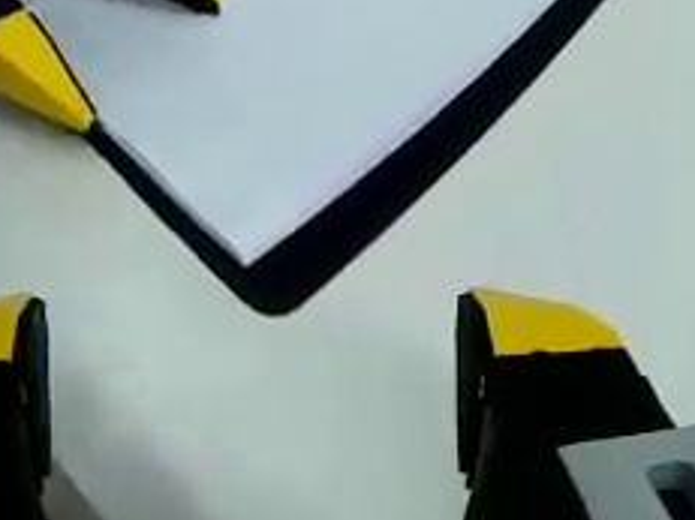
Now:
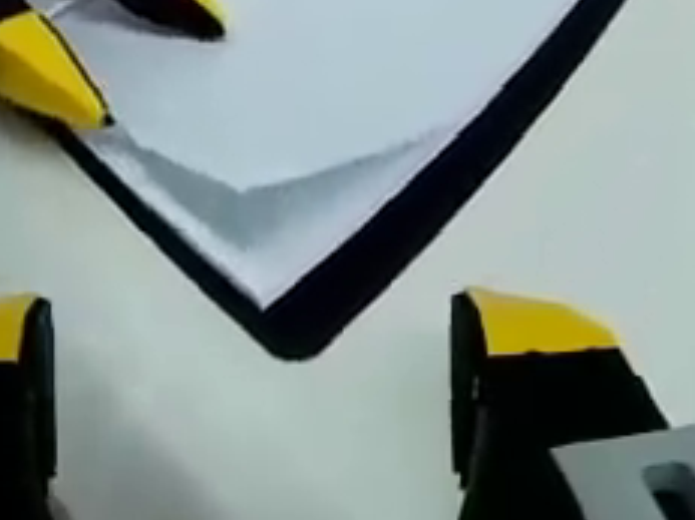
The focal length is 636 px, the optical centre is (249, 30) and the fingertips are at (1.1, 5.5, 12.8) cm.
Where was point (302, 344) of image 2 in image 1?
[280, 300]
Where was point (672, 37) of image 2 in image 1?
[646, 40]
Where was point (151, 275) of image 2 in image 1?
[142, 255]
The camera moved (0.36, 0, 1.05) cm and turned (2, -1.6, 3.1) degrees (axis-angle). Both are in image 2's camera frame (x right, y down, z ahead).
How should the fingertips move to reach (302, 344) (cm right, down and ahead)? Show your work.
Same point in image 1: (280, 300)
Lens distortion: too large to triangulate
Depth ≈ 14.0 cm
Right of the camera ≈ 1.3 cm
Down from the camera ≈ 7.6 cm
From the fingertips = (right, down, depth) - fingertips = (1.3, 7.6, 14.0) - (1.1, 5.5, 12.8) = (0.2, 2.1, 1.2) cm
Would the fingertips close on that exact spot? no
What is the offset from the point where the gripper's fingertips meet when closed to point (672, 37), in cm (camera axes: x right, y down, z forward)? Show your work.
Same point in image 1: (646, 40)
Lens distortion: too large to triangulate
Depth ≈ 18.9 cm
Right of the camera ≈ 15.0 cm
Down from the camera ≈ 0.3 cm
From the fingertips = (right, down, depth) - fingertips = (15.0, 0.3, 18.9) - (1.1, 5.5, 12.8) = (13.9, -5.2, 6.1) cm
Would the fingertips close on that exact spot? no
